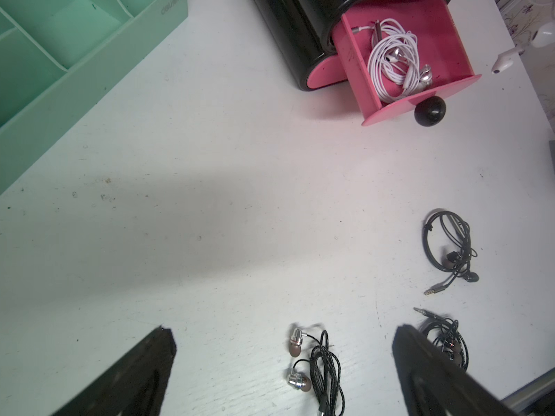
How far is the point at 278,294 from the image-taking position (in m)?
0.243

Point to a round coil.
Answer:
(446,245)

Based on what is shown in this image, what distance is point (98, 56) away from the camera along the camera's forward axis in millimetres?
212

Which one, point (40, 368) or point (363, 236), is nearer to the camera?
point (40, 368)

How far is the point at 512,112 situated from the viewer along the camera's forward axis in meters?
0.454

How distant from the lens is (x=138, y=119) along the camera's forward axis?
9.70 inches

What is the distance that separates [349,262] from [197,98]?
25.0cm

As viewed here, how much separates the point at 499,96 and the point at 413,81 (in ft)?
1.179

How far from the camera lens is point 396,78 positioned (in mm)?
262

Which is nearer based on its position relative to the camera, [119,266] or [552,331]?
[119,266]

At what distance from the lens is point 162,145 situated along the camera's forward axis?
24.7cm

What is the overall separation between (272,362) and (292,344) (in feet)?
0.081

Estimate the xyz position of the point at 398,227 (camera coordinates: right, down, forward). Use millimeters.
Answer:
(162, 24, 306)

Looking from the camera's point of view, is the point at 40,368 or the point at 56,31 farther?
the point at 56,31

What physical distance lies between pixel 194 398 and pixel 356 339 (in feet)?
0.546

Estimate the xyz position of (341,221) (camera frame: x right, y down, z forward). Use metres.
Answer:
(0.079, 0.015, 0.284)

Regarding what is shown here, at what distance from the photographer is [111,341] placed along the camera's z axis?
0.198m

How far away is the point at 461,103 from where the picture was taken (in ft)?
1.352
